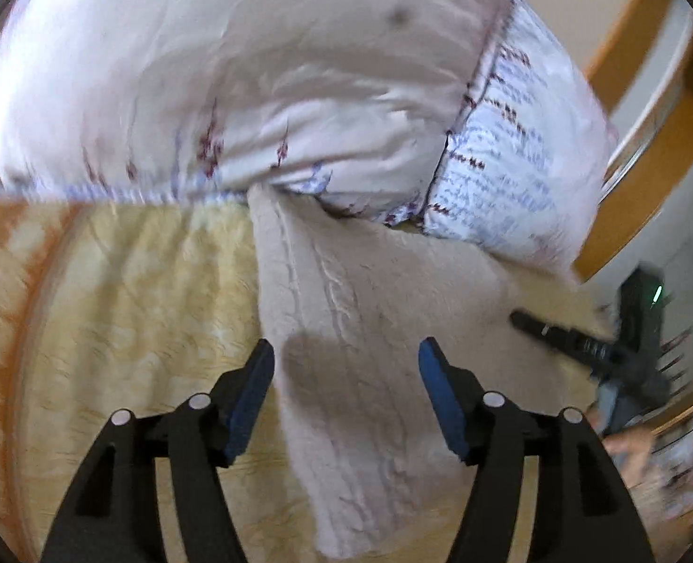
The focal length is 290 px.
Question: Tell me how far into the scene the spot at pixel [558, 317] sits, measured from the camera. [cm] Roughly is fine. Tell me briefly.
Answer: The spot at pixel [558, 317] is at a depth of 38cm.

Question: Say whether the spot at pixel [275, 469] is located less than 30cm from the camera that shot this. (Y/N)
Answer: Y

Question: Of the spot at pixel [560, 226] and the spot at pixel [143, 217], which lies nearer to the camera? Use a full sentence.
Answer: Comparing how far the spot at pixel [560, 226] and the spot at pixel [143, 217] are from the camera, the nearer is the spot at pixel [143, 217].

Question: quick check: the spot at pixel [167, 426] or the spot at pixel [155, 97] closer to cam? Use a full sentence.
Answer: Weighing the spot at pixel [167, 426] against the spot at pixel [155, 97] for camera distance, the nearer is the spot at pixel [167, 426].

